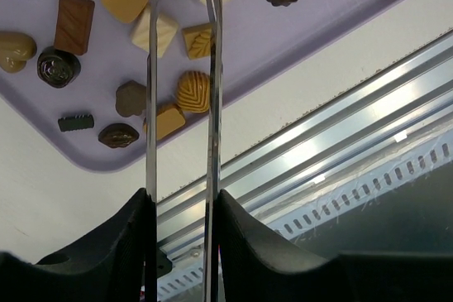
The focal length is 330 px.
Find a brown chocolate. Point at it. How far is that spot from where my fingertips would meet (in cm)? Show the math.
Where the fingertips would meet: at (181, 197), depth ≈ 14.9 cm
Brown chocolate: at (75, 10), depth ≈ 20.3 cm
Forward = object depth - fingertip depth = 20.3 - 14.9 = 5.4 cm
Right of the fingertips ≈ -6.8 cm
Down from the fingertips ≈ -11.1 cm
Total distance = sqrt(forward^2 + right^2 + down^2) = sqrt(5.4^2 + (-6.8)^2 + (-11.1)^2) = 14.1 cm
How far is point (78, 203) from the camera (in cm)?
31.2
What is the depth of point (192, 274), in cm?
38.0
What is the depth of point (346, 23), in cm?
23.0
